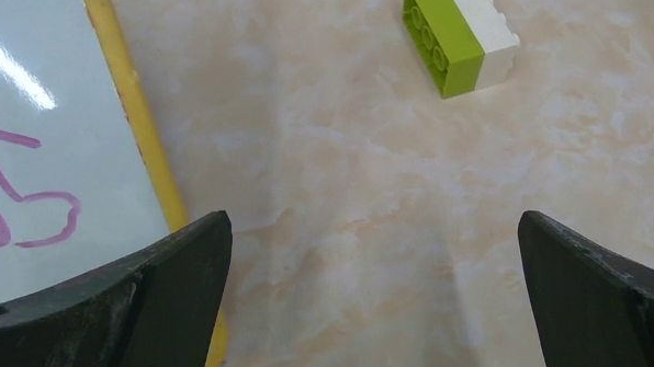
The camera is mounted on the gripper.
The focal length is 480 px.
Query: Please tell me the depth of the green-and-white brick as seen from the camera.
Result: roughly 0.242 m
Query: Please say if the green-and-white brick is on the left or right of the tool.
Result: right
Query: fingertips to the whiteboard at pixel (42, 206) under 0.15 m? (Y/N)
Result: Y
